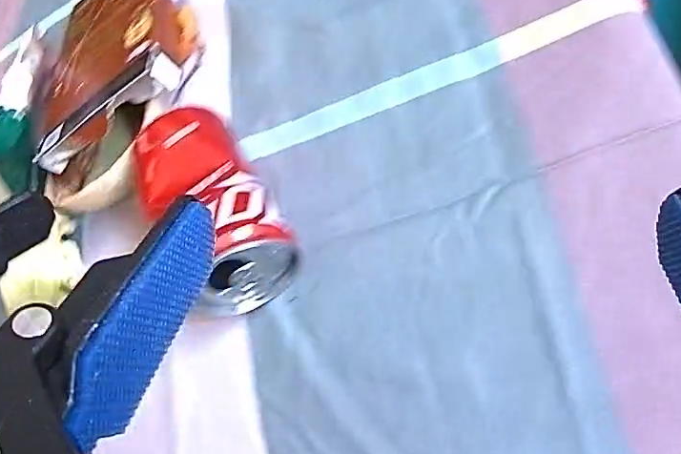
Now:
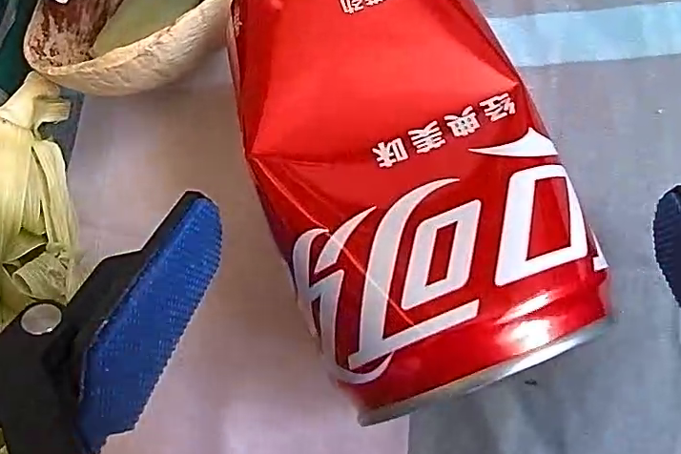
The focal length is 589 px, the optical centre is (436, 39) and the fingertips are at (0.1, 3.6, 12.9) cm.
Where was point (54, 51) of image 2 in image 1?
[63, 197]
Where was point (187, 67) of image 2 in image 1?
[126, 187]
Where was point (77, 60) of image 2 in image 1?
[73, 196]
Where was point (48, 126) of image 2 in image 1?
[67, 234]
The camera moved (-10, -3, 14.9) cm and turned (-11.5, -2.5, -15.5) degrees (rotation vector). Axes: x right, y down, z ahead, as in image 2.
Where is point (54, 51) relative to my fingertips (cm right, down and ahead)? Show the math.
In image 1: (63, 197)
Lens distortion: too large to triangulate
Depth by eye ≈ 15.6 cm
Right of the camera ≈ -11.9 cm
Down from the camera ≈ 0.4 cm
Offset = (right, down, depth) - fingertips = (-11.9, 0.4, 15.6) - (0.1, 3.6, 12.9) = (-12.0, -3.2, 2.7) cm
Between the fingers? no
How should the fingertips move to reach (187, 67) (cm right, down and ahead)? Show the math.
In image 1: (126, 187)
Lens distortion: too large to triangulate
Depth by eye ≈ 14.1 cm
Right of the camera ≈ -6.4 cm
Down from the camera ≈ 0.7 cm
Offset = (right, down, depth) - fingertips = (-6.4, 0.7, 14.1) - (0.1, 3.6, 12.9) = (-6.5, -2.9, 1.2) cm
Between the fingers? no
